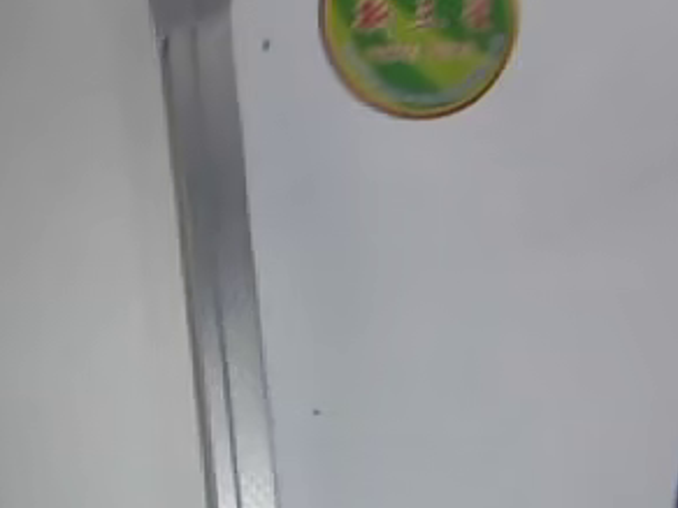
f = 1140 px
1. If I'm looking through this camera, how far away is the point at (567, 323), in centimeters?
30 cm
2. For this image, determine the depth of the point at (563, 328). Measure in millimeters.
296 mm
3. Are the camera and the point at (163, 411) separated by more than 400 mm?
No
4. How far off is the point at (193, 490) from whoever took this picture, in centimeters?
28 cm
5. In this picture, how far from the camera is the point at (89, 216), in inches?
11 in
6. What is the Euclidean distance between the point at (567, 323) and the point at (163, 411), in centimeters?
11 cm
